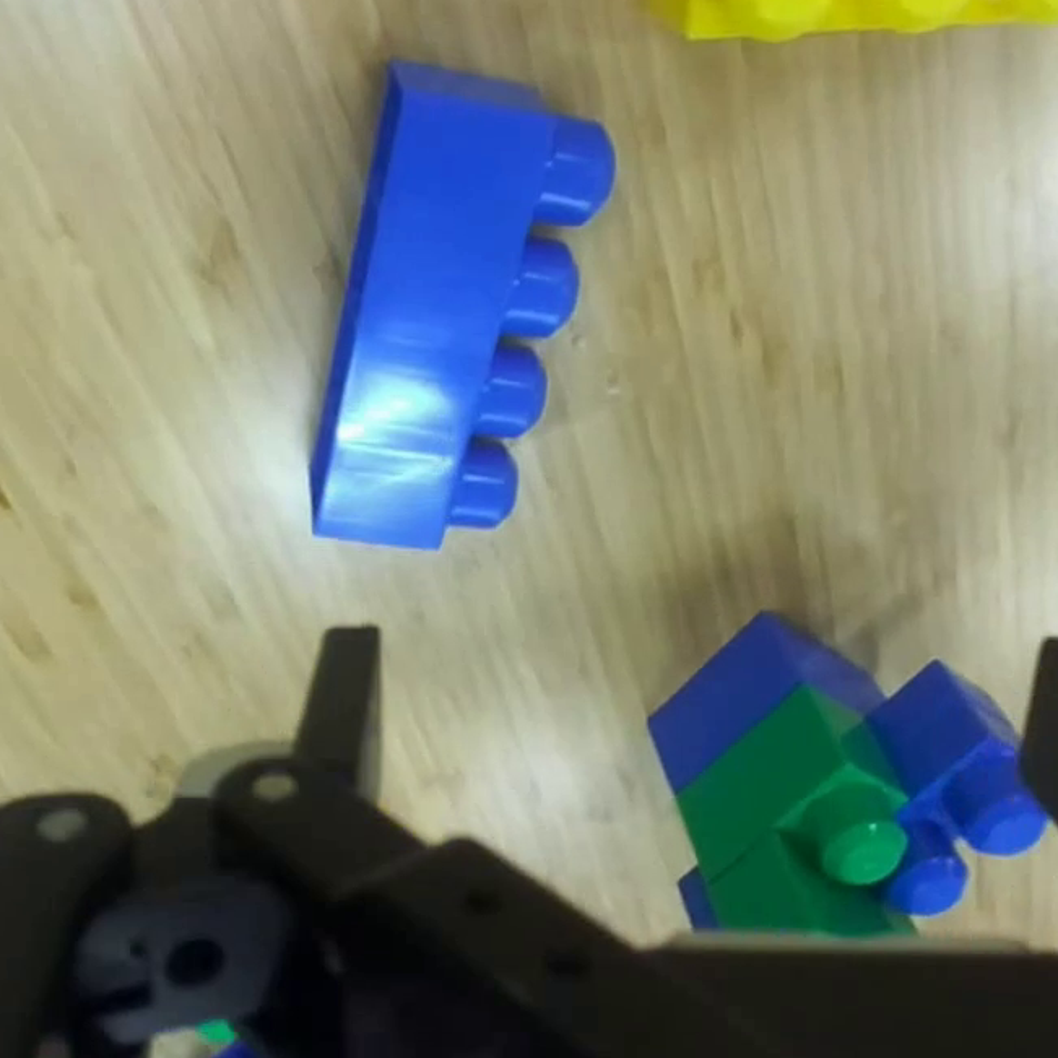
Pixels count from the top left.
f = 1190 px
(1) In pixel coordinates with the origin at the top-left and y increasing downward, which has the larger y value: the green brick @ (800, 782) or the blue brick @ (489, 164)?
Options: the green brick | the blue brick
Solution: the green brick
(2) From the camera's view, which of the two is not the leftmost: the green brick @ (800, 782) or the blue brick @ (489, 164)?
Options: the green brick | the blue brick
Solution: the green brick
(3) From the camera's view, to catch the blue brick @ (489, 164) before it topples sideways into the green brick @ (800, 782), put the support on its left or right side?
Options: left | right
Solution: right
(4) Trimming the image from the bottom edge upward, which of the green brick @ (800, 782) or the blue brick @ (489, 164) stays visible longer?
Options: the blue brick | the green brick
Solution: the blue brick
